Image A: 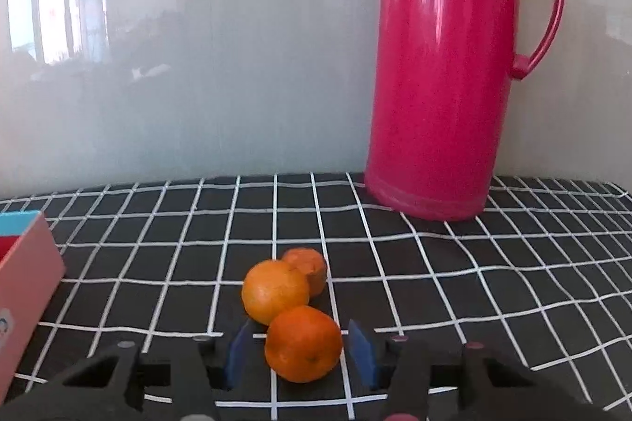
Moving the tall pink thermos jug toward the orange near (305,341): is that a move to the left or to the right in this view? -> left
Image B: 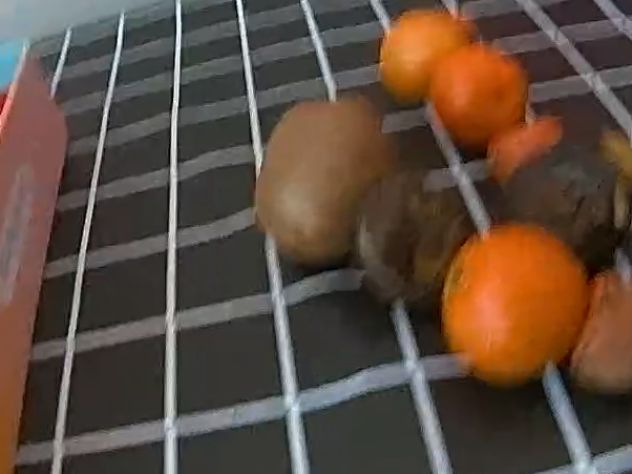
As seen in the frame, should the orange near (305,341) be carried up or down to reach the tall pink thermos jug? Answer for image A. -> up
